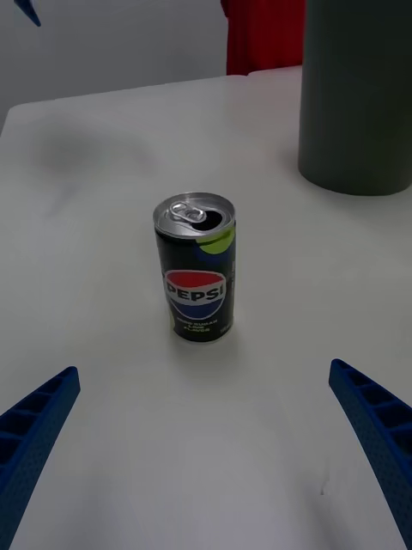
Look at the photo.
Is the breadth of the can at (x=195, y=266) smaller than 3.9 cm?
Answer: no
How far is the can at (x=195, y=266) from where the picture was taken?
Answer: It's 20.7 cm away.
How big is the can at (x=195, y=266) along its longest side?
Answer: Around 10.9 cm long.
